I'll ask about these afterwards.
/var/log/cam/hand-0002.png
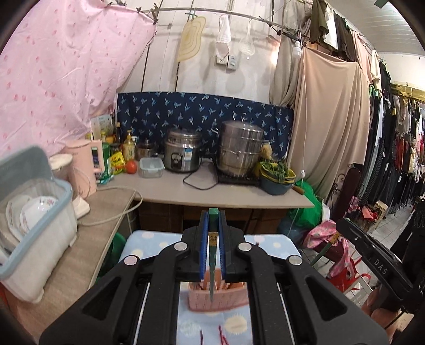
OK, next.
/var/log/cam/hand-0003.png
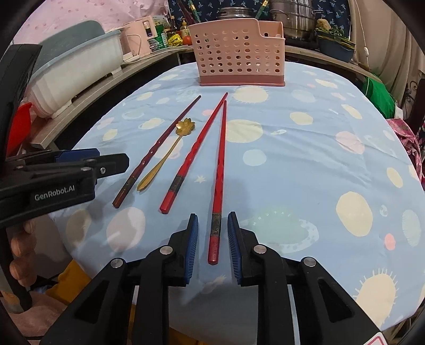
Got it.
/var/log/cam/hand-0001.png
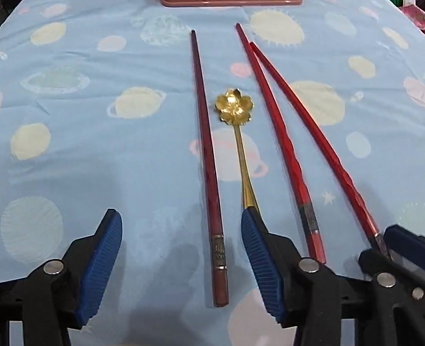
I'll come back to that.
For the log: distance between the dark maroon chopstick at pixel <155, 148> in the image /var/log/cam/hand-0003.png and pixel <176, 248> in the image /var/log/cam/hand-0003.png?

149 millimetres

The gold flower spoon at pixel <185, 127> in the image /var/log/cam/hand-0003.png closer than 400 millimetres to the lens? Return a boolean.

true

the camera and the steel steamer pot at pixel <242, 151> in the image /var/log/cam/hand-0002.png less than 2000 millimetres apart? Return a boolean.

true

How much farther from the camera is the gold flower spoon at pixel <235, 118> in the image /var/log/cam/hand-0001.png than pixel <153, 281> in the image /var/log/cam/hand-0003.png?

140 millimetres

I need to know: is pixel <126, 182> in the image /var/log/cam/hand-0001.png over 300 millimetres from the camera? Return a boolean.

false

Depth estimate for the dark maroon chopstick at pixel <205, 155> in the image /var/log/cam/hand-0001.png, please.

181 millimetres

